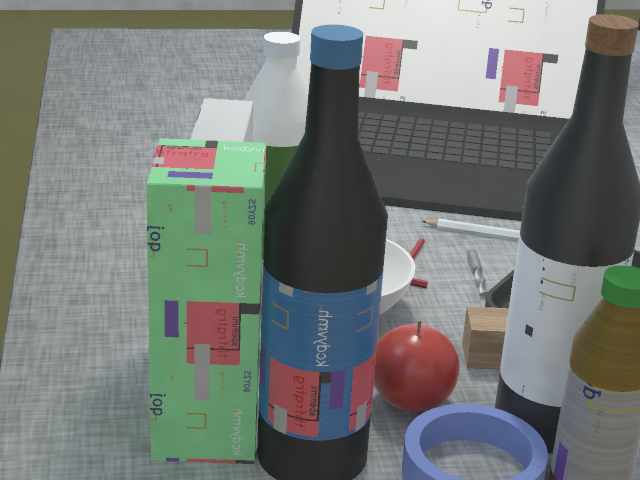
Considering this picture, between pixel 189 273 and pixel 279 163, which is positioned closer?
pixel 189 273

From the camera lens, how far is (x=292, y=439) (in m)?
0.78

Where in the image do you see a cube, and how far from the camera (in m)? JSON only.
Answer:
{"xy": [484, 337], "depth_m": 0.919}

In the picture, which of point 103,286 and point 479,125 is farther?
point 479,125

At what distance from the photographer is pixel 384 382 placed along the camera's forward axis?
2.802ft

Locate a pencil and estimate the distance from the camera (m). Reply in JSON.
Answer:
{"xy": [474, 229], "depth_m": 1.132}

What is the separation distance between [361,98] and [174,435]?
26.52 inches

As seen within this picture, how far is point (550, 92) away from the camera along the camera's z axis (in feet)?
4.48

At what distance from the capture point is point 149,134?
1311mm

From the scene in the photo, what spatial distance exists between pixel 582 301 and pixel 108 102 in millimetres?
760

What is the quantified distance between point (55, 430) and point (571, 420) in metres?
0.35

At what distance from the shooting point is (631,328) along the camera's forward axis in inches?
28.76

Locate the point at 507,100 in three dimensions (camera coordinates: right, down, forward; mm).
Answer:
(214, -159, 1370)

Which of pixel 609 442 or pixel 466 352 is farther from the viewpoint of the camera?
pixel 466 352

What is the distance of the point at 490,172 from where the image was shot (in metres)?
1.24

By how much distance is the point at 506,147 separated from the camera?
4.252ft

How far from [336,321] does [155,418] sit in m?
0.15

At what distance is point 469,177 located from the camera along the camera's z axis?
1224mm

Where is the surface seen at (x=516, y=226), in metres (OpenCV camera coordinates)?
(0.189, -0.013, 1.156)
